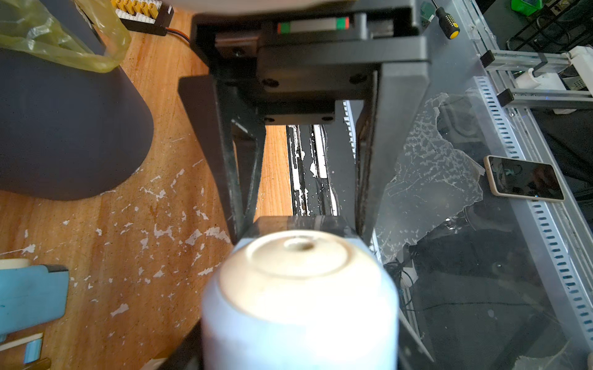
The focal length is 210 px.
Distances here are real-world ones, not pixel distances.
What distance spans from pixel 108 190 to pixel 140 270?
0.393 ft

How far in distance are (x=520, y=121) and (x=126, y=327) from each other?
0.805 m

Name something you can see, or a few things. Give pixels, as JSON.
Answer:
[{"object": "tray", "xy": [301, 224]}]

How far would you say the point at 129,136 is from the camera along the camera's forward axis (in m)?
0.276

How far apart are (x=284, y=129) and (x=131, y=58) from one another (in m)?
0.304

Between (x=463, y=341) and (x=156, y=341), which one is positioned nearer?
(x=156, y=341)

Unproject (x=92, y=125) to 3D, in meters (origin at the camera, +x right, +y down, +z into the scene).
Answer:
(-0.217, -0.052, 0.216)

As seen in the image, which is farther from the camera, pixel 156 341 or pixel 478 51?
pixel 478 51

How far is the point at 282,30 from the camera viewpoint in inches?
3.29

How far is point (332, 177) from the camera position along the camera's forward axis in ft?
1.178

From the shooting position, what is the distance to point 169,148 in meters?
0.334

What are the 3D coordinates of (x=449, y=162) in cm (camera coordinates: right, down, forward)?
(29.3, -3.0, 40.7)

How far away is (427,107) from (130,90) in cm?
52.7

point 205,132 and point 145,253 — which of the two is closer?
point 205,132

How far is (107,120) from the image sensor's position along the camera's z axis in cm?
23.3

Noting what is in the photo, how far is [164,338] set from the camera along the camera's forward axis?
25.8 centimetres

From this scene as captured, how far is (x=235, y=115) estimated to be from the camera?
107 mm

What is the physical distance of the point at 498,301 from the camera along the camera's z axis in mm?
334
